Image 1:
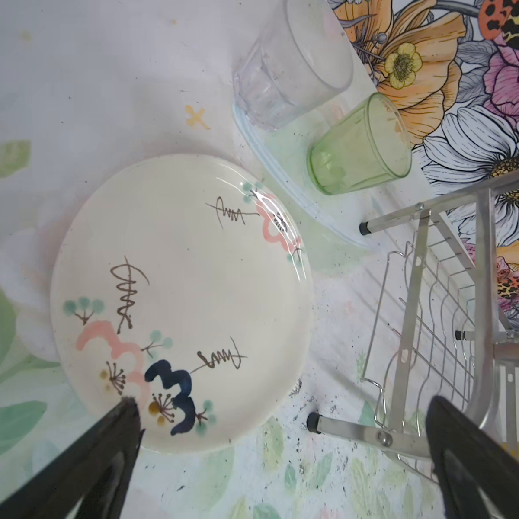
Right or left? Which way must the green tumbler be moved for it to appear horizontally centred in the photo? left
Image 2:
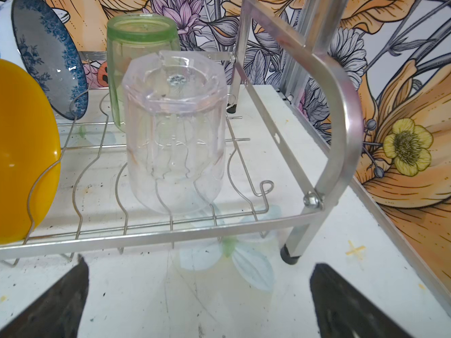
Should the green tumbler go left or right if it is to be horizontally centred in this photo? right
